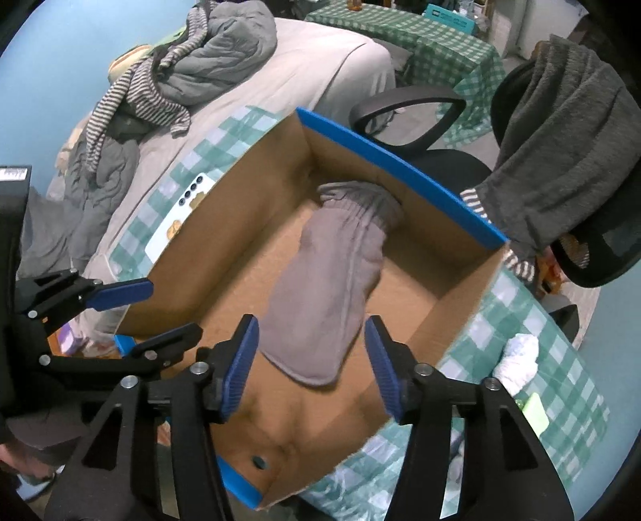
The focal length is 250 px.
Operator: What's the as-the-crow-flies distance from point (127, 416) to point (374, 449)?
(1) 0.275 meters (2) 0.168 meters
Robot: 1
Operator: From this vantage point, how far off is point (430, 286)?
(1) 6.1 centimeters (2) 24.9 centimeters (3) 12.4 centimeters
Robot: 2
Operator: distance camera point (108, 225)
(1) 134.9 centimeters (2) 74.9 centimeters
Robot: 2
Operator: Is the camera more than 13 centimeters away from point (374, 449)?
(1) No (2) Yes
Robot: 2
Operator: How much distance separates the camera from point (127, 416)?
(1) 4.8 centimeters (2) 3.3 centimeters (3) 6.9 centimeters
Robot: 1
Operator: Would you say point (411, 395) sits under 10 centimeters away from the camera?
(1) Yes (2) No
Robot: 1
